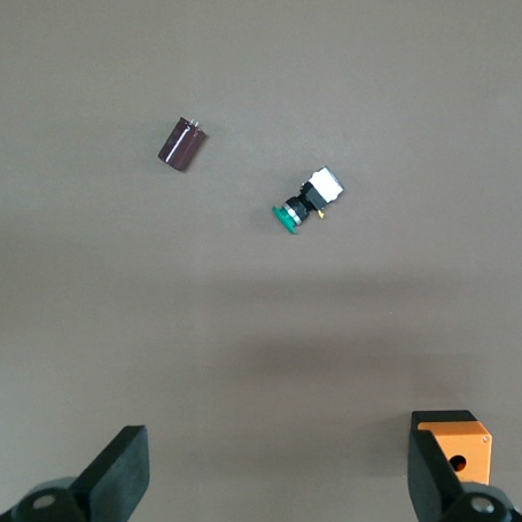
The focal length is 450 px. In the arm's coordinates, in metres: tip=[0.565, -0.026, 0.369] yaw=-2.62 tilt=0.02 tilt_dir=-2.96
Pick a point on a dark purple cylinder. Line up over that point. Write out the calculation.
Dark purple cylinder: at (185, 140)
Going straight down, the gripper lands at: (292, 288)
Offset right in the picture: about -0.113 m
Offset up in the picture: about 0.169 m
Picture right, in the arm's axes = (cos(yaw), sin(yaw)) = (cos(-2.62), sin(-2.62)) = (-0.867, -0.498)
Picture up, in the arm's axes = (-sin(yaw), cos(yaw)) = (0.498, -0.867)
Move = offset right * picture right + offset up * picture up = -0.113 * (-0.867, -0.498) + 0.169 * (0.498, -0.867) = (0.182, -0.090) m
Target = tip + move = (0.565, -0.026) + (0.182, -0.090) = (0.747, -0.116) m
Distance to move = sqrt(0.182^2 + (-0.090)^2) = 0.203 m
Lined up before moving (within 0.02 m)? 0.203 >= 0.02, so no
